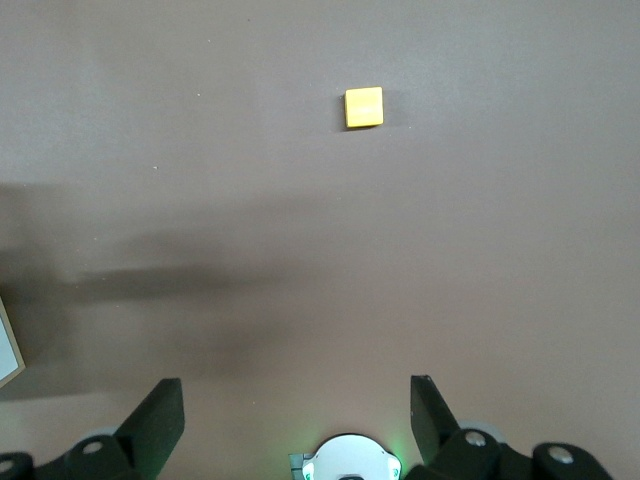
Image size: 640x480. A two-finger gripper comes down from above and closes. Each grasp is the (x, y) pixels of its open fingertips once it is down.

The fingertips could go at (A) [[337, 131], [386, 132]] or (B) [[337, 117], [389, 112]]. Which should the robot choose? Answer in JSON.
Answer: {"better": "B", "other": "slips"}

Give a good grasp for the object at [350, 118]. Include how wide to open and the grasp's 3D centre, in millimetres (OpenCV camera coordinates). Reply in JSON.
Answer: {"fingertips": [[339, 110], [387, 105]], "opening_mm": 71, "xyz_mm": [60, -197, 569]}

